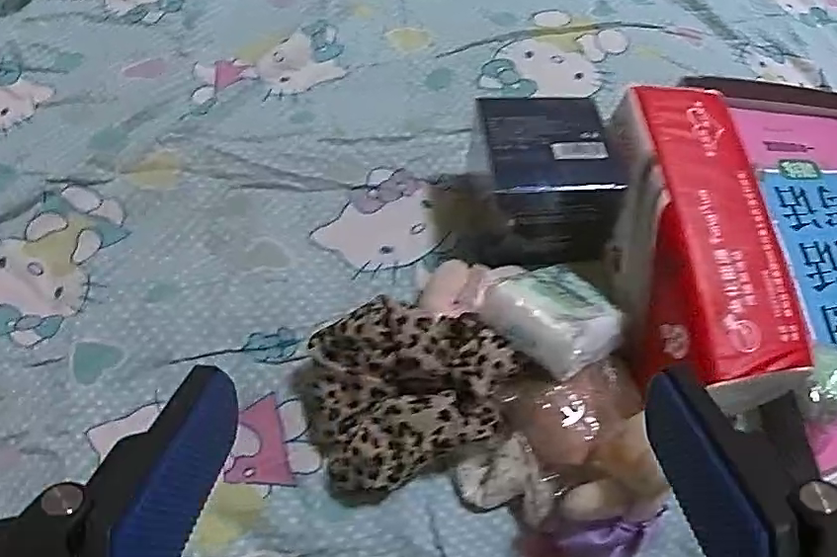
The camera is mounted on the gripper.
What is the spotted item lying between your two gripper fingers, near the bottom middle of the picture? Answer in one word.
Scrunchie

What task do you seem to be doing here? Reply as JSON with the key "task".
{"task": "reaching to pick up an item from a pile of small things on a bed sheet"}

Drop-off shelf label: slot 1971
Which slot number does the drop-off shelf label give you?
The label gives slot 1971.

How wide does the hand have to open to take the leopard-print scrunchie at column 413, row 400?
101 mm

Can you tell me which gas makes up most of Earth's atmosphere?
Nitrogen makes up most of Earth's atmosphere.

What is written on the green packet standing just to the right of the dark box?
That packet is red, not green.

